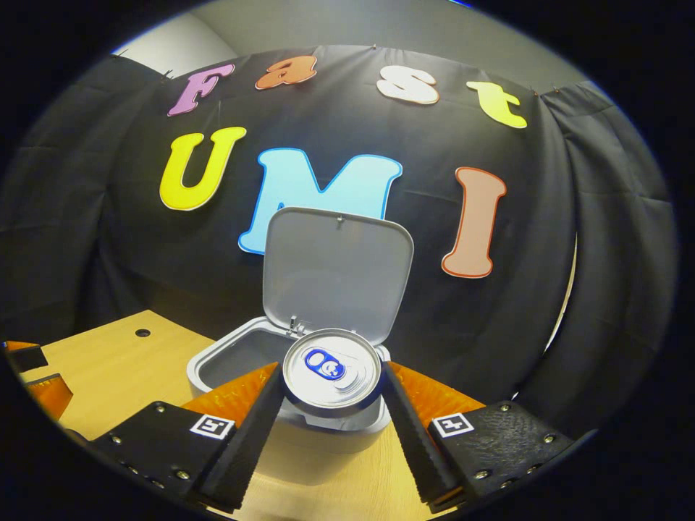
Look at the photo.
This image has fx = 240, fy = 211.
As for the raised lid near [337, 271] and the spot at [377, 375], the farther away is the raised lid near [337, 271].
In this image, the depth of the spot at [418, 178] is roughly 0.472 metres.
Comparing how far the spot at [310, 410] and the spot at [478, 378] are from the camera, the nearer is the spot at [310, 410].
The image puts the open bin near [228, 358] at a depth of 0.234 metres.
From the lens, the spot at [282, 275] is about 0.309 metres away.
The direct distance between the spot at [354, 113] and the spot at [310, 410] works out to 0.645 metres.
